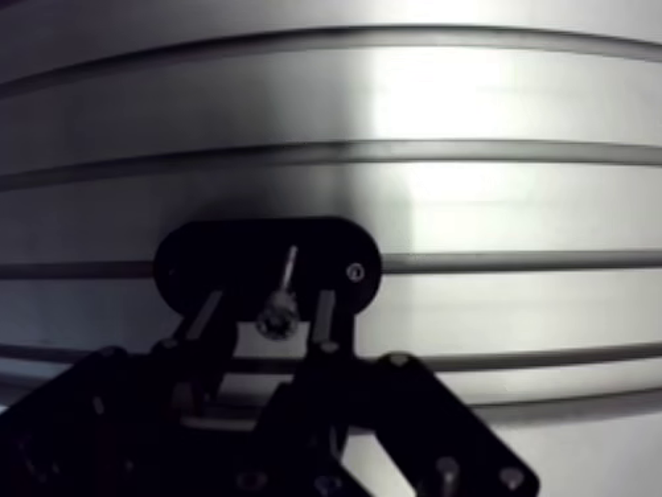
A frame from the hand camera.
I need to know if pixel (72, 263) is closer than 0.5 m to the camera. Yes.
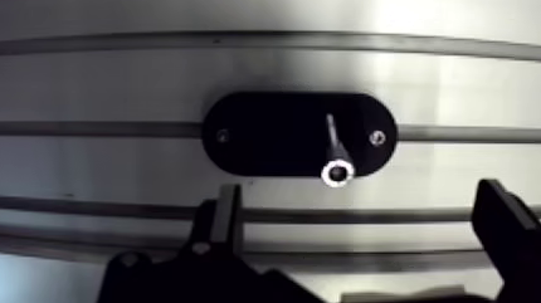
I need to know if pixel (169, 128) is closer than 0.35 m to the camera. Yes.
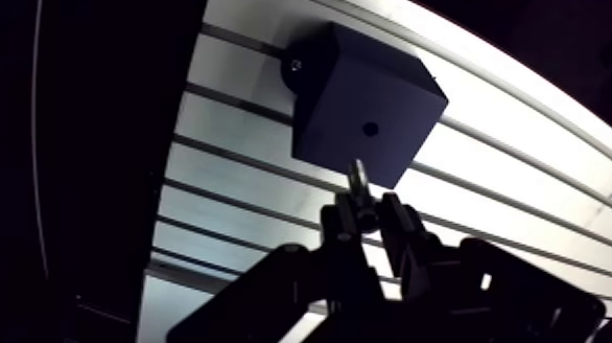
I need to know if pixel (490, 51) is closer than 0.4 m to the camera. Yes.
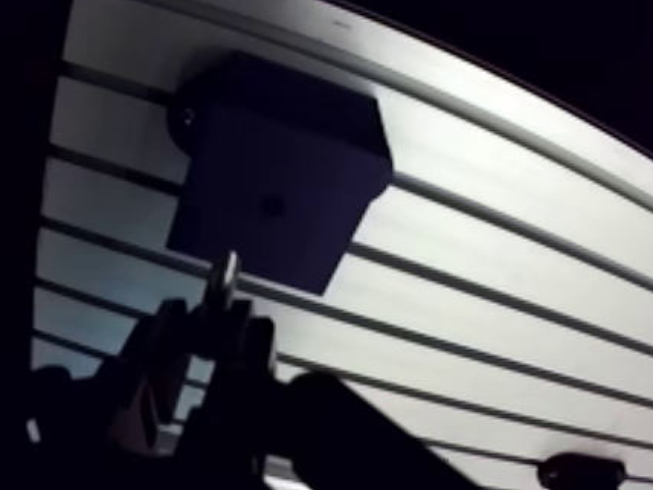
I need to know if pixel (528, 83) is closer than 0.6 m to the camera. Yes.
